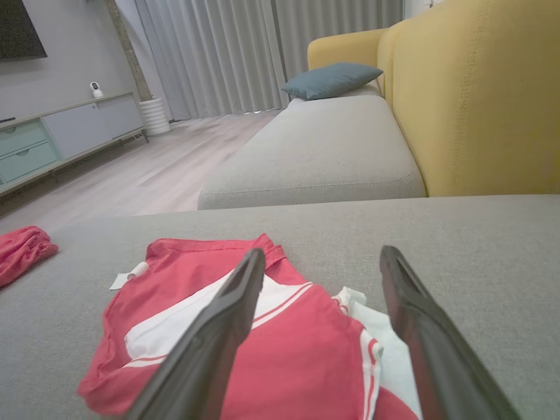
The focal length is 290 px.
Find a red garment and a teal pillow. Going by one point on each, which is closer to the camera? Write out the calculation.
Red garment: pixel (0, 254), depth ≈ 40.5 cm
Teal pillow: pixel (324, 82), depth ≈ 158.4 cm
Comparison: 40.5 < 158.4
Closer: red garment
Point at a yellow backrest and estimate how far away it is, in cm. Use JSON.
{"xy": [518, 72], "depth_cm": 43.3}
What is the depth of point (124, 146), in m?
2.981
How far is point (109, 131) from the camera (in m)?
2.504
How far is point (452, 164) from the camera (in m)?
0.553
